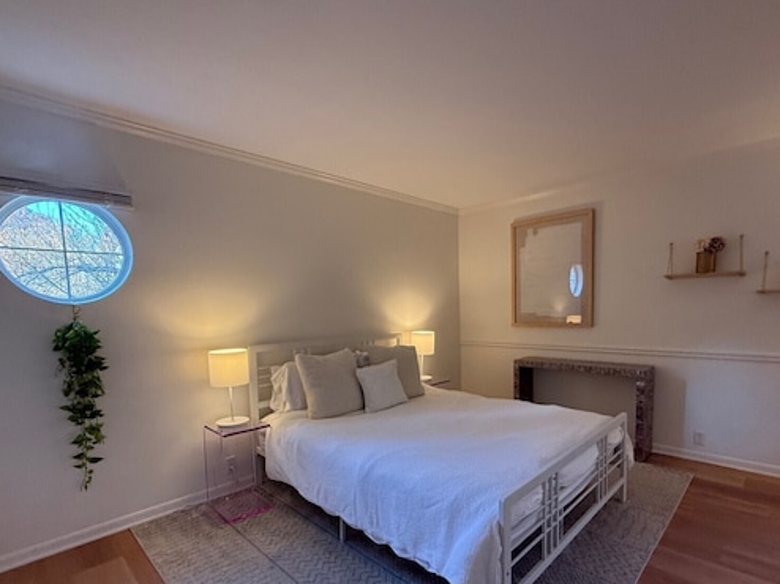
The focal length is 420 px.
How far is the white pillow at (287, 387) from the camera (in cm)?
318.8
